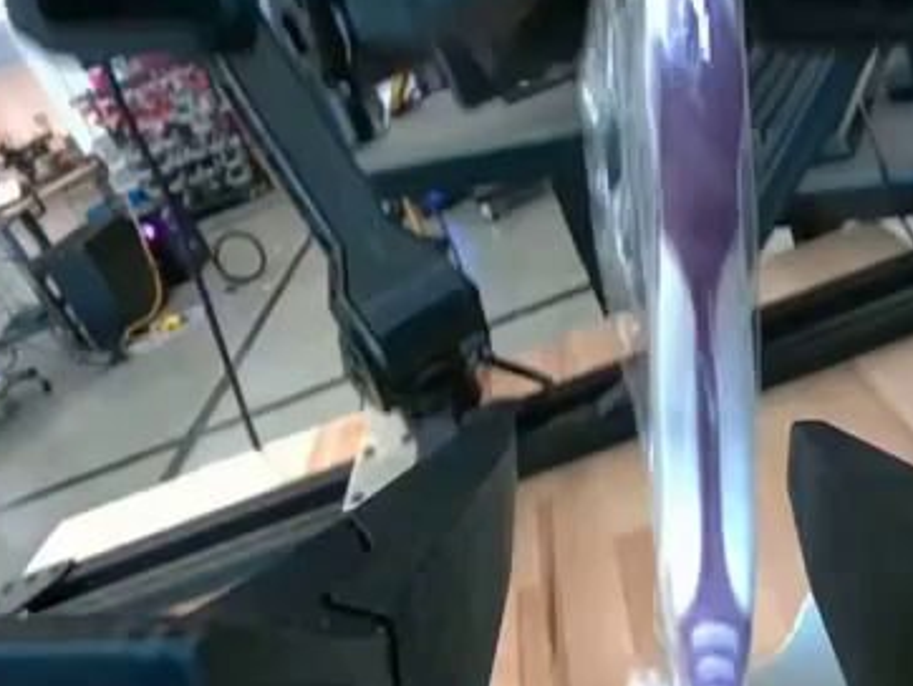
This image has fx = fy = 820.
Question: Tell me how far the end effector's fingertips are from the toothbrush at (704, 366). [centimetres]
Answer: 1.5

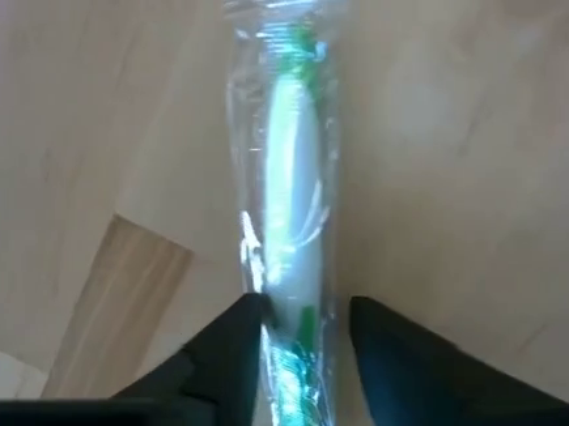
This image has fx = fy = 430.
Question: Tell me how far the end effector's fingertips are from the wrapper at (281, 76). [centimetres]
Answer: 5.8

